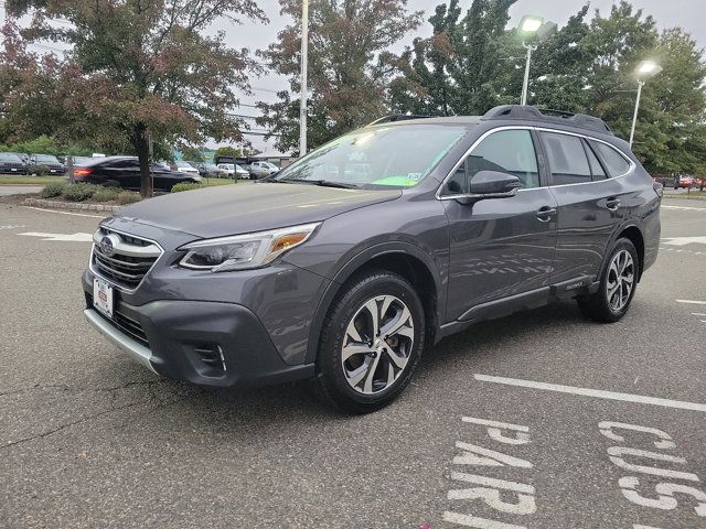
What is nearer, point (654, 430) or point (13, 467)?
point (13, 467)

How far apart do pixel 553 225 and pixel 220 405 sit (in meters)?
2.51

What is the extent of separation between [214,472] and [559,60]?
114ft

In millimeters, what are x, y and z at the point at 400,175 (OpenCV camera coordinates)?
(288, -534, 3340)

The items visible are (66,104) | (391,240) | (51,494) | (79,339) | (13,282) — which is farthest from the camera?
(66,104)

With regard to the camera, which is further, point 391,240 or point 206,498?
point 391,240

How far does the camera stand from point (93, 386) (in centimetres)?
320

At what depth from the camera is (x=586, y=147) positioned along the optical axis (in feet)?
14.8

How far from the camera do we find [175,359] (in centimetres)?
244

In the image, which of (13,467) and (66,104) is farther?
(66,104)

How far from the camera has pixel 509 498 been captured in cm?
224

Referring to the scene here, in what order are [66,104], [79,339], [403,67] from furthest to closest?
[403,67] > [66,104] > [79,339]

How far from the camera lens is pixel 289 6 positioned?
19266 millimetres

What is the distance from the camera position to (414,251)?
2.96m

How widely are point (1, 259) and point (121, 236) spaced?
5.26m

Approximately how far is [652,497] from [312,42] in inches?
784

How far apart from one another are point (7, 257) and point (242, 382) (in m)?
6.11

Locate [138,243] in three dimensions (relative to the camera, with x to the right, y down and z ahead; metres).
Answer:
(-1.02, -0.10, 2.65)

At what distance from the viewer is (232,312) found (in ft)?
7.74

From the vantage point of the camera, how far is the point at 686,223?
632 inches

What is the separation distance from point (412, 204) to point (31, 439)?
220 centimetres

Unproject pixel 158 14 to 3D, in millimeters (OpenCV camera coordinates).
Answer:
(-4975, -6385, 14203)

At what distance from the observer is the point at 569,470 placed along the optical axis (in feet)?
8.09
